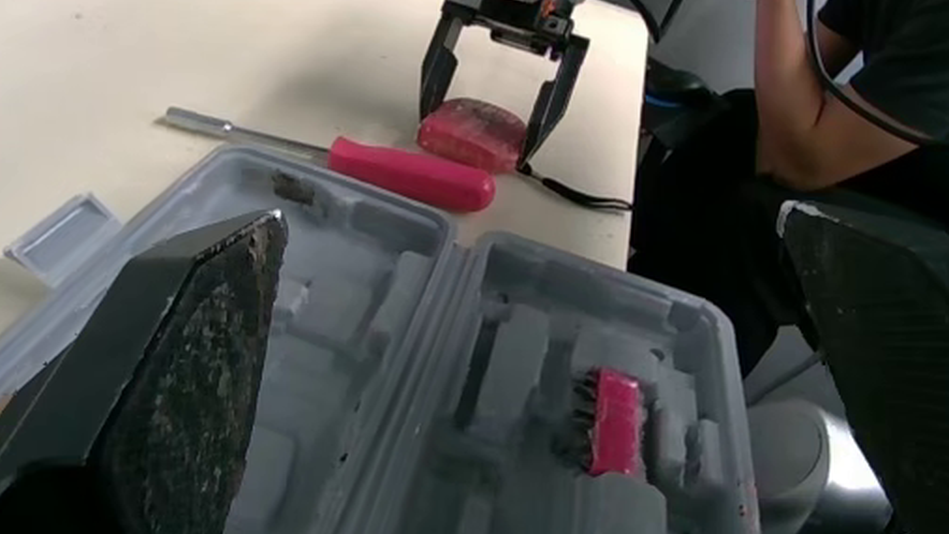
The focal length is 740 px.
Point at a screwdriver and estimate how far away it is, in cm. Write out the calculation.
Location: (448, 184)
Endpoints: (170, 107), (493, 198)
Apparent size = √((493 − 170)² + (198 − 107)²) = 336 px
True size ≈ 17.7 cm
Distance = focal length × true size ÷ apparent size = 740 × 17.7 ÷ 336 = 39.0 cm
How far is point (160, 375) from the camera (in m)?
0.063
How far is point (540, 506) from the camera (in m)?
0.234
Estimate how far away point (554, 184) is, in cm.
41.5
